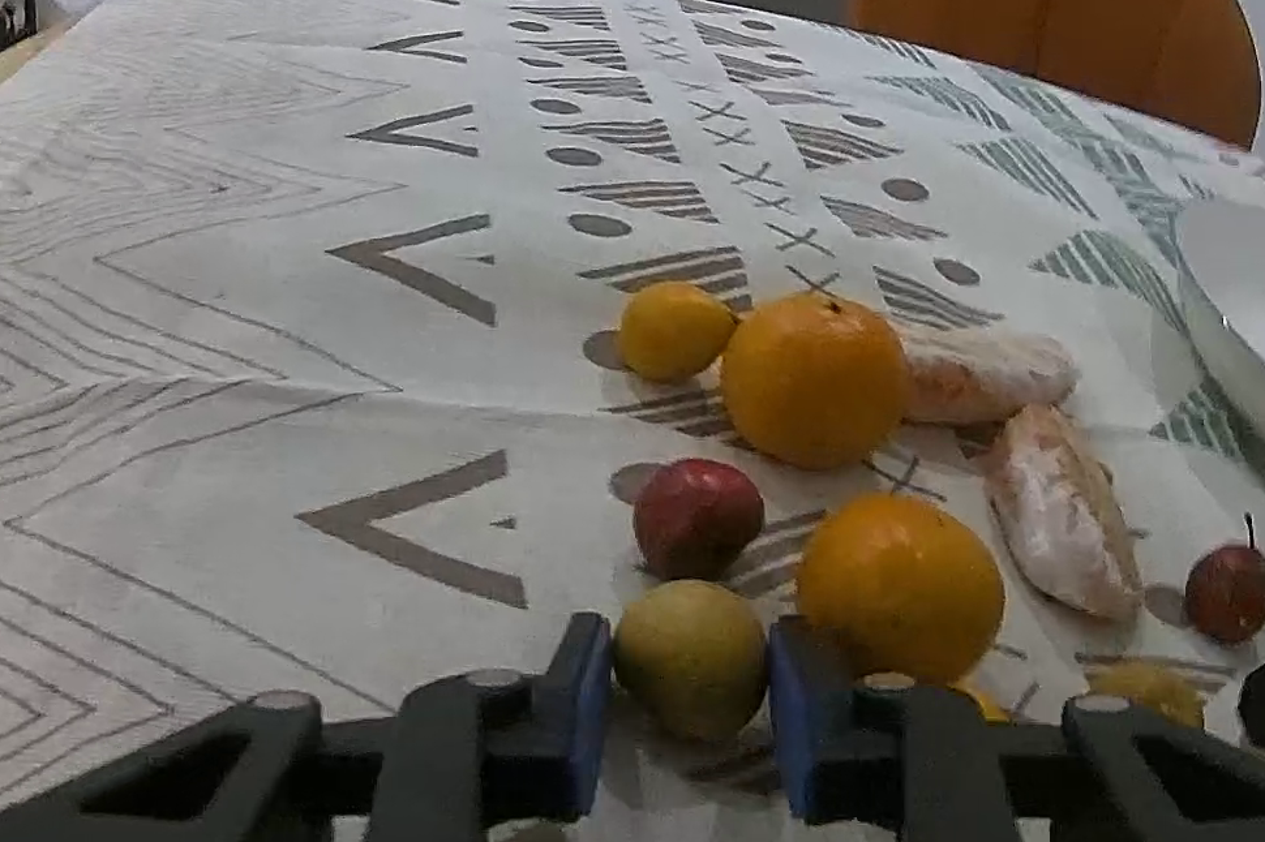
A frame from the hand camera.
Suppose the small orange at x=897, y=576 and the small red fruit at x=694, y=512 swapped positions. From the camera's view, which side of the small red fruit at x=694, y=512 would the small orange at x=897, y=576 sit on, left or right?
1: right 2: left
2: left
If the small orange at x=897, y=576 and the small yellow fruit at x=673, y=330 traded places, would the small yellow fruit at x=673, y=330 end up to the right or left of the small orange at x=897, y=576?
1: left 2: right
2: right
